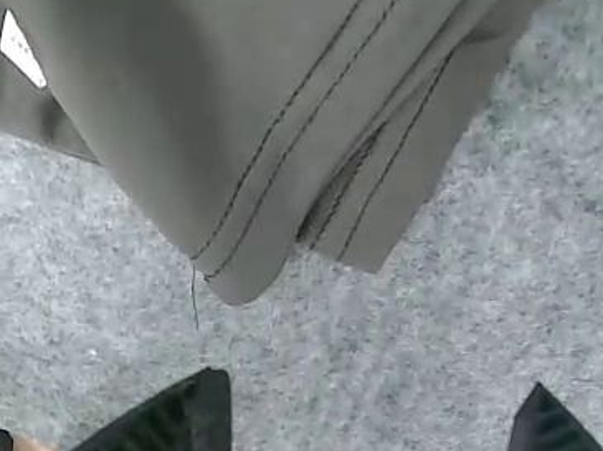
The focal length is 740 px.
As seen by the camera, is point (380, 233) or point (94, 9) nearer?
point (94, 9)

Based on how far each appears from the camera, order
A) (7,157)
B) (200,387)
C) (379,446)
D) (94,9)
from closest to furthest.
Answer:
(200,387) → (94,9) → (7,157) → (379,446)

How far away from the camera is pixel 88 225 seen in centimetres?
19.7

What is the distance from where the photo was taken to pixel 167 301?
20.3 cm

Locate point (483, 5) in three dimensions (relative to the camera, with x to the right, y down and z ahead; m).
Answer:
(0.040, -0.048, 0.169)

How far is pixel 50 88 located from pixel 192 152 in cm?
3.6

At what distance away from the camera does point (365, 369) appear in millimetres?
214

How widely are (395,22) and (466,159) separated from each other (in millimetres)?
38

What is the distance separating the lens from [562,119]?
0.179 meters

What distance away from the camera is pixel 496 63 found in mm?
174

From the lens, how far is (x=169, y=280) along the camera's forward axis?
20.1 centimetres

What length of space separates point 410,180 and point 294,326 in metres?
0.053

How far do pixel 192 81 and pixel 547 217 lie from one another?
9.4cm

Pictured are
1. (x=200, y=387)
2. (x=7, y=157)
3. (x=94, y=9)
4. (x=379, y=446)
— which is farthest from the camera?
(x=379, y=446)

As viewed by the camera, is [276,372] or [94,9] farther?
[276,372]

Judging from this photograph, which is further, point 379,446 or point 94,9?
point 379,446

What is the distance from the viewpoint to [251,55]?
0.176 meters

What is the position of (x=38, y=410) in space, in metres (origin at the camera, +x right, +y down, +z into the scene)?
(-0.081, 0.057, 0.224)

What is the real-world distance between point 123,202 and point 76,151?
0.017 metres

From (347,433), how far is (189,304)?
0.065 meters

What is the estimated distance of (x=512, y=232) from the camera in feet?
0.631

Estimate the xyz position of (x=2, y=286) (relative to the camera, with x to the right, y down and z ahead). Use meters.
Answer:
(-0.085, 0.017, 0.208)

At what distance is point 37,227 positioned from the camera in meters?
0.199
